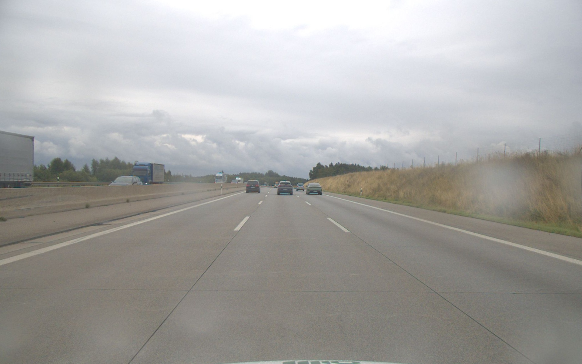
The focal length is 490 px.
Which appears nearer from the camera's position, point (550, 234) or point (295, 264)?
point (295, 264)

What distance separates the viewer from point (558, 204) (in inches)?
894

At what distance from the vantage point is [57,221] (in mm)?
16092

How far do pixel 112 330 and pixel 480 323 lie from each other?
3.94 m

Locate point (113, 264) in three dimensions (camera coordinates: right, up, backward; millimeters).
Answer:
(-3284, -1472, -8836)

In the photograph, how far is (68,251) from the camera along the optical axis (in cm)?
1037

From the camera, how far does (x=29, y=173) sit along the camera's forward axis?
35.9 meters

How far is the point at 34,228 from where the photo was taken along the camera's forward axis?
1393 centimetres

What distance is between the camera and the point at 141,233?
1422 cm

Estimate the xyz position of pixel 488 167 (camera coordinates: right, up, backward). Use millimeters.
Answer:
(13700, 755, -34867)

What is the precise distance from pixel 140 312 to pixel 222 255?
4.47 metres

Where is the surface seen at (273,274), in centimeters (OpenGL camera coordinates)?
(-36, -151, -813)

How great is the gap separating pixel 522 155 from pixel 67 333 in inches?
1349

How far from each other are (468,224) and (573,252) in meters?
7.03

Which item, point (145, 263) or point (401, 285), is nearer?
point (401, 285)

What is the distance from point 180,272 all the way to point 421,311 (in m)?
4.15

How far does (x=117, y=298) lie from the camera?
6.39 meters

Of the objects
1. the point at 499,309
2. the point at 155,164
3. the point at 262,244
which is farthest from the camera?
the point at 155,164

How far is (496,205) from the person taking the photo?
28643 millimetres

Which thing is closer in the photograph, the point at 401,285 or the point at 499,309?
the point at 499,309

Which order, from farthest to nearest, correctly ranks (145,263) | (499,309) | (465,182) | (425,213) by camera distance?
(465,182), (425,213), (145,263), (499,309)

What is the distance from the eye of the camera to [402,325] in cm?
530

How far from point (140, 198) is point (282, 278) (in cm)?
2356
